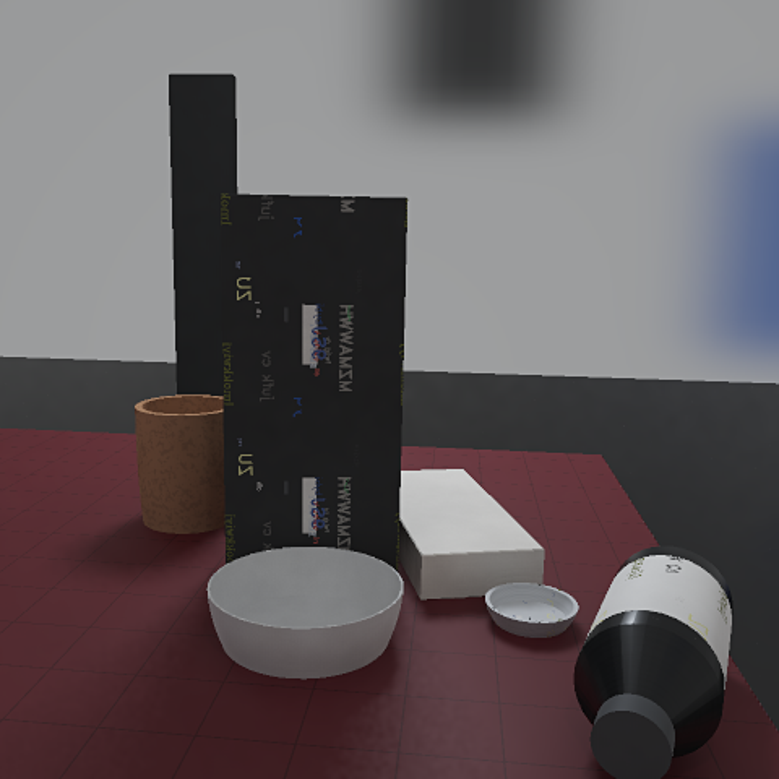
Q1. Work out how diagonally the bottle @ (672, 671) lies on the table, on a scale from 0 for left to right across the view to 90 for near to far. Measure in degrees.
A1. 66

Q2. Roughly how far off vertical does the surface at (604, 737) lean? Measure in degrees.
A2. 0

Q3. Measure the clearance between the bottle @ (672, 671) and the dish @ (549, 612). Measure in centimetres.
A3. 2.2

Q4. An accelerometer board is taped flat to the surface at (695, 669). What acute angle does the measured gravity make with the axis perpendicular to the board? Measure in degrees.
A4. 53

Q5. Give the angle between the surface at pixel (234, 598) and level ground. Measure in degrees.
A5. 74

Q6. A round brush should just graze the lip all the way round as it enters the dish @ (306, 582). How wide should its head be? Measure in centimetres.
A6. 10.5

